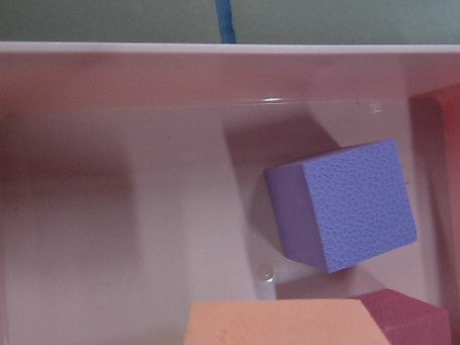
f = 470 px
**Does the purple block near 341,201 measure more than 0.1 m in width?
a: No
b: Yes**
a

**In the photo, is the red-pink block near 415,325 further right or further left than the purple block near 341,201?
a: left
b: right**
b

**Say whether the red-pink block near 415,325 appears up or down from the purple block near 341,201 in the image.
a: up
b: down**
b

